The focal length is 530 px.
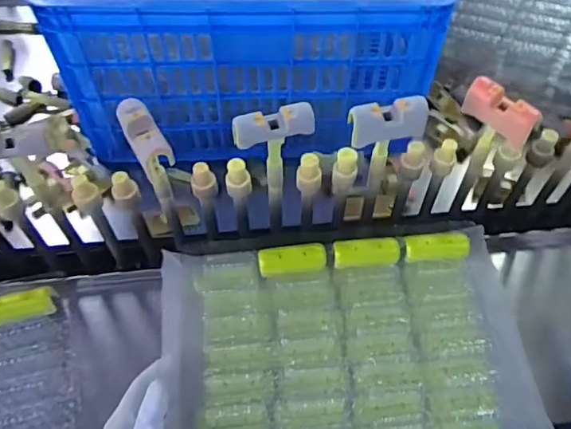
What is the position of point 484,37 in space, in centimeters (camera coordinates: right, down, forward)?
(31.2, -27.8, 81.7)

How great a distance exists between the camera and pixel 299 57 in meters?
0.66

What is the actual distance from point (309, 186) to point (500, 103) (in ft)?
0.70

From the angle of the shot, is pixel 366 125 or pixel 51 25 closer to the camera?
pixel 366 125

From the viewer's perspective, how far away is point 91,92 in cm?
69.2

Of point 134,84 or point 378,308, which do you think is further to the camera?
point 134,84

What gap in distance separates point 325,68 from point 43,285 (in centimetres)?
43.3

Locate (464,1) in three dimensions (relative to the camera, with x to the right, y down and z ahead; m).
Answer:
(0.296, -0.351, 0.862)

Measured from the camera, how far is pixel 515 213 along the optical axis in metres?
0.69

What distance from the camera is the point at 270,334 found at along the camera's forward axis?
607mm

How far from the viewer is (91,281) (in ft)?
2.21

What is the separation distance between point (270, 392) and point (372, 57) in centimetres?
42.0

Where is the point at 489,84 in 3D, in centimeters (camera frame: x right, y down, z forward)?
(20.4, -13.0, 52.2)

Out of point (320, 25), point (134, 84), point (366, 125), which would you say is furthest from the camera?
point (134, 84)

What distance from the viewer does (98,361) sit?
638mm

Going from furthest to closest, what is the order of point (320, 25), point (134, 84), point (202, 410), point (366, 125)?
1. point (134, 84)
2. point (320, 25)
3. point (202, 410)
4. point (366, 125)

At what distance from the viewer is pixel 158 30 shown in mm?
628

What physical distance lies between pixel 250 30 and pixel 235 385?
0.39m

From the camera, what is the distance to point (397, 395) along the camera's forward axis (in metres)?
0.55

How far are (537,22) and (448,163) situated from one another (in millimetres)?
408

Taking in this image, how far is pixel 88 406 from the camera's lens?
0.58 meters

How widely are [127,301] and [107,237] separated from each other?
0.300 ft

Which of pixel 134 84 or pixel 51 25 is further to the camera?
pixel 134 84
